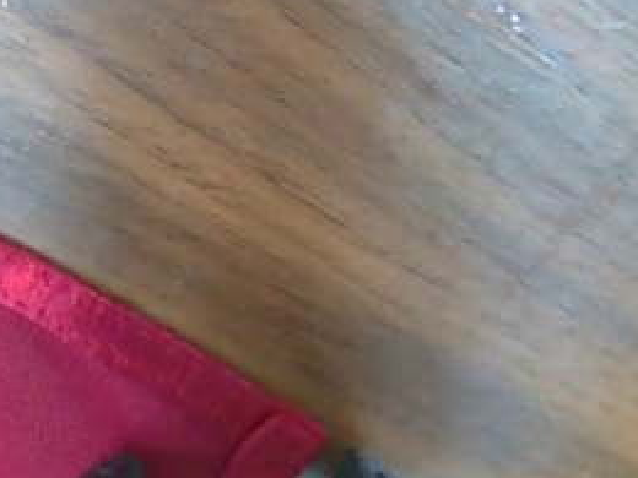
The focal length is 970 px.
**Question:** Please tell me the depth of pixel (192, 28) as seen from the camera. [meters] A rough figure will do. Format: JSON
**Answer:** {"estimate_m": 0.12}

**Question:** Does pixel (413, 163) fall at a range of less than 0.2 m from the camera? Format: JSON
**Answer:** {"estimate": true}

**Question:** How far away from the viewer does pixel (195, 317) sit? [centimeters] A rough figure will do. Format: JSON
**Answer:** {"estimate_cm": 14}

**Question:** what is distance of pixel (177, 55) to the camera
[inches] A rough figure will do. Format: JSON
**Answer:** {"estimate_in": 5}

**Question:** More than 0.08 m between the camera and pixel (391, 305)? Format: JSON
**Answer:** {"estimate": true}

